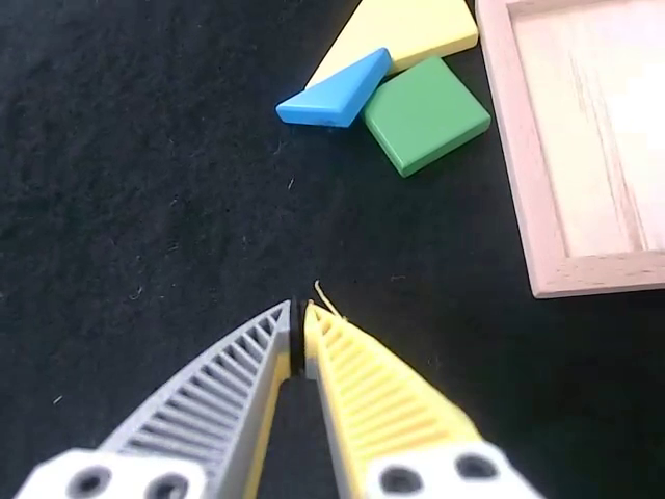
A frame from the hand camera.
distance from camera to the green square seen at x=426, y=113 (mm): 171
the spot at x=342, y=180 compared to the spot at x=367, y=389, nearer: spot at x=367, y=389
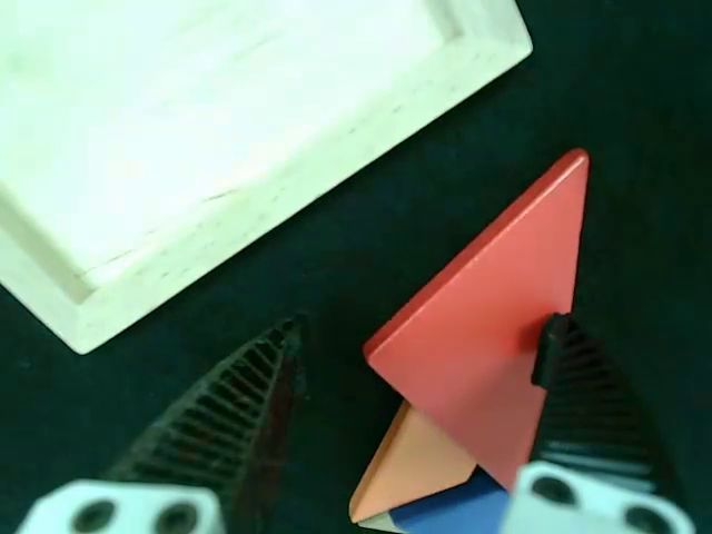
distance from camera to the spot at x=294, y=19 (mm): 103
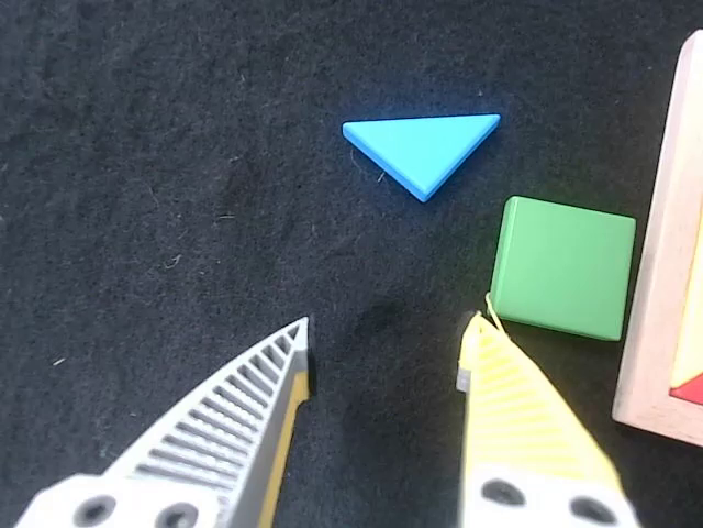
distance from camera to the light blue triangle seen at x=423, y=149 (mm): 151
